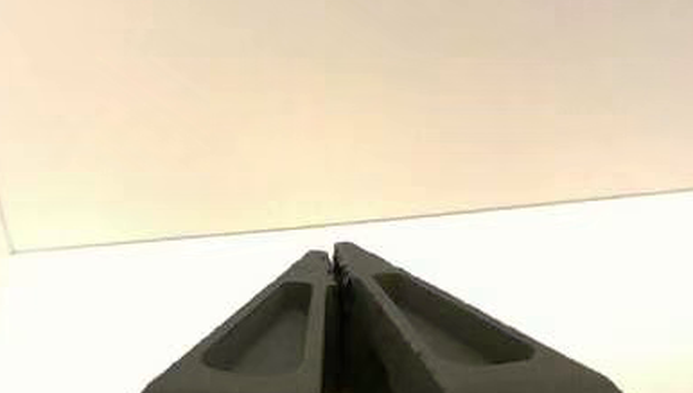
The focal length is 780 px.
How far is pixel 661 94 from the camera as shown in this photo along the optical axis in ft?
2.399

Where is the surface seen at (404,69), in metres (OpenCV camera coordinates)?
(0.050, -0.112, 0.679)

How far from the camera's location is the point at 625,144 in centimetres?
76.0

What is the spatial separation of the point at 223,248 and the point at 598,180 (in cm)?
37.3

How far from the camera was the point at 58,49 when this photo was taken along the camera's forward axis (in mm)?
623

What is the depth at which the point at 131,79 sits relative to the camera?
2.129 ft

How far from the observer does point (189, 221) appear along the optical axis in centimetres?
74.6

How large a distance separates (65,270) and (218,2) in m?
0.305

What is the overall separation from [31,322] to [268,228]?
0.772 ft

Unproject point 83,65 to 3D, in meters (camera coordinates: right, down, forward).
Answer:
(-0.222, -0.111, 0.635)

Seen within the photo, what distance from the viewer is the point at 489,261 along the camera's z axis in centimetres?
73.0

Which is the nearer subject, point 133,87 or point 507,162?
point 133,87

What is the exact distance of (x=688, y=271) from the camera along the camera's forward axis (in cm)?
71.3

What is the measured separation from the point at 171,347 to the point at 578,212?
410 mm

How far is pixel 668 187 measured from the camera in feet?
2.624

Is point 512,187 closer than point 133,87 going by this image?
No

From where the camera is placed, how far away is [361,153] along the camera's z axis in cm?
72.7

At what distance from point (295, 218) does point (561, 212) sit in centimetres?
26.0

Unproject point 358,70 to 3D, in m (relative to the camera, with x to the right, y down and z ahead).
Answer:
(0.009, -0.110, 0.674)

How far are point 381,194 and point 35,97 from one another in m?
0.332

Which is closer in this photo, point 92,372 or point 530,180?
point 92,372
